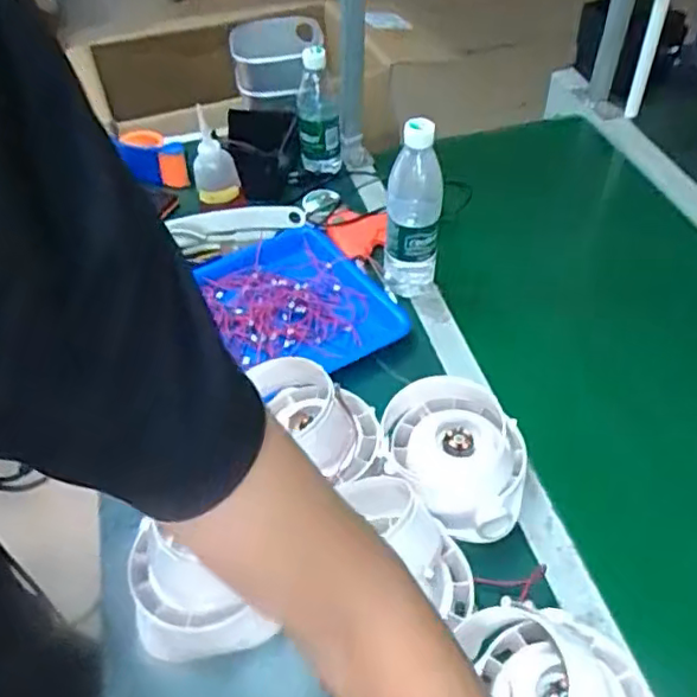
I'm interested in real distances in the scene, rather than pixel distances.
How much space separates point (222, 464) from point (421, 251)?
2.071 ft

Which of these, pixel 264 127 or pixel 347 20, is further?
pixel 347 20

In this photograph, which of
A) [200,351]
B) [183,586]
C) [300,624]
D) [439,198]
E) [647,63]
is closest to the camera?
[200,351]

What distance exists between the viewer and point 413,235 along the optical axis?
79.9 centimetres

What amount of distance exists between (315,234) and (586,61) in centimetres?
67.8

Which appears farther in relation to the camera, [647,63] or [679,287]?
[647,63]

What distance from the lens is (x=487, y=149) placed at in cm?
114.7

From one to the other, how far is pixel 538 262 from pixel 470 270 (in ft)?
0.39

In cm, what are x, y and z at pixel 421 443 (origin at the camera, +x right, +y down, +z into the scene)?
(7.2, 9.4, 67.5)

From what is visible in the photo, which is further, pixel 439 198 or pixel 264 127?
pixel 264 127

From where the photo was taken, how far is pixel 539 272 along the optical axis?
112.2 cm

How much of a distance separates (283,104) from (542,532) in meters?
0.73

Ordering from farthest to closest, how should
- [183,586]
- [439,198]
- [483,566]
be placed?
[439,198] > [483,566] > [183,586]

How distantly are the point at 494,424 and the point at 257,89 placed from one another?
0.68 m

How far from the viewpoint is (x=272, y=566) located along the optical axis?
0.28m

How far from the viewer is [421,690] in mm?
302

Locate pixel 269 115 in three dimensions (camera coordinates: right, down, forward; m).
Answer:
(-0.122, -0.361, 1.056)

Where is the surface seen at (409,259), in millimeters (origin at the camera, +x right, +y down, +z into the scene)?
(74, -108, 825)

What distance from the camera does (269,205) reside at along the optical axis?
96.1 centimetres

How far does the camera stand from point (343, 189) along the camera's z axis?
1032mm

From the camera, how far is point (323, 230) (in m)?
0.93

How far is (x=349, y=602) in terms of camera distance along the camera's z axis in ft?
0.94

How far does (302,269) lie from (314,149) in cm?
22.9
